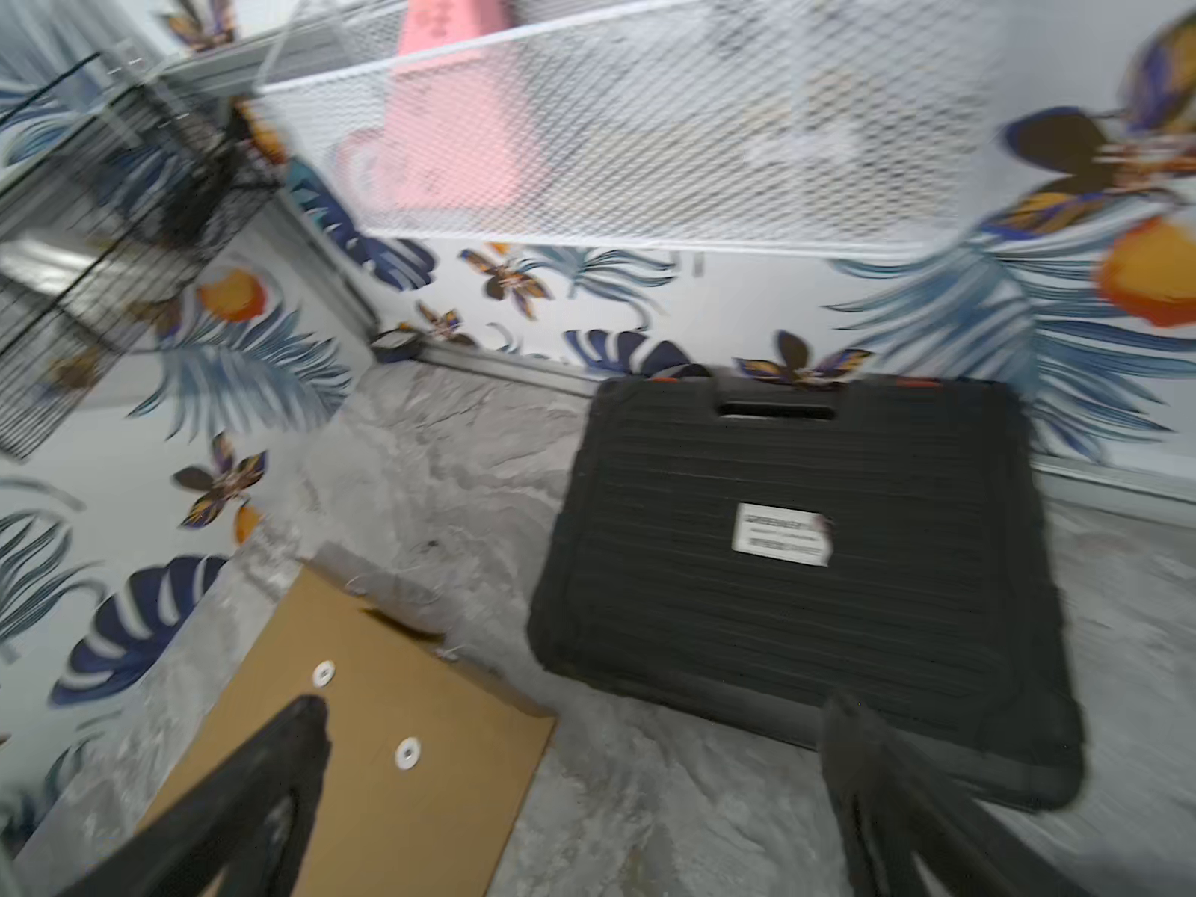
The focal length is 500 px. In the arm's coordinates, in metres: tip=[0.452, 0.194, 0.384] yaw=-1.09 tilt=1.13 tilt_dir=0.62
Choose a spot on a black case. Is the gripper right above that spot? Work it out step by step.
Black case: at (925, 621)
Spot straight below the gripper: (720, 816)
Offset right in the picture ~ 0.158 m
Offset up in the picture ~ 0.097 m
Picture right, in the arm's axes = (cos(yaw), sin(yaw)) = (cos(-1.09), sin(-1.09)) = (0.462, -0.887)
Picture up, in the arm's axes = (-sin(yaw), cos(yaw)) = (0.887, 0.462)
Move = offset right * picture right + offset up * picture up = 0.158 * (0.462, -0.887) + 0.097 * (0.887, 0.462) = (0.159, -0.095) m
Target = tip + move = (0.452, 0.194) + (0.159, -0.095) = (0.611, 0.099) m
Distance to move = sqrt(0.159**2 + (-0.095)**2) = 0.185 m
Lined up (within 0.02 m)? 0.185 >= 0.02, so no
